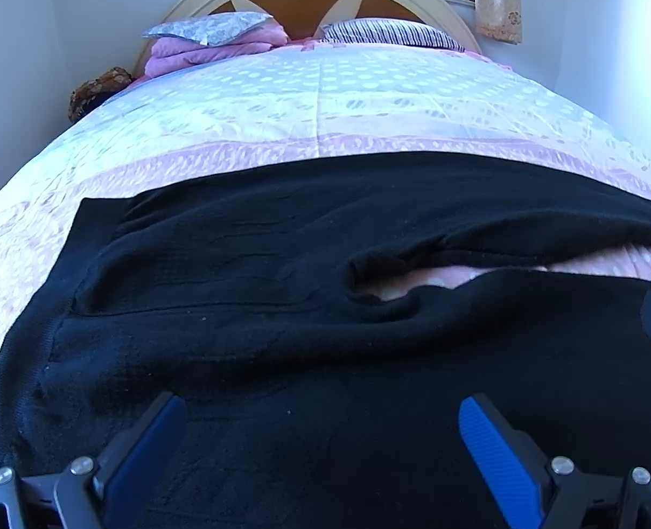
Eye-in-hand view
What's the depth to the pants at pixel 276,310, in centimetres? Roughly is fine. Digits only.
17

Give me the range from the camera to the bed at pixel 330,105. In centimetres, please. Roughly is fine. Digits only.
44

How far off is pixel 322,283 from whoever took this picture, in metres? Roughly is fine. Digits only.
0.17

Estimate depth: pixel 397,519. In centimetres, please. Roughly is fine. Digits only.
9

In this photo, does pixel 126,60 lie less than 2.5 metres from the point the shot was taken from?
yep

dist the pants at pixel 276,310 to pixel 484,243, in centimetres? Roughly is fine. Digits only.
12

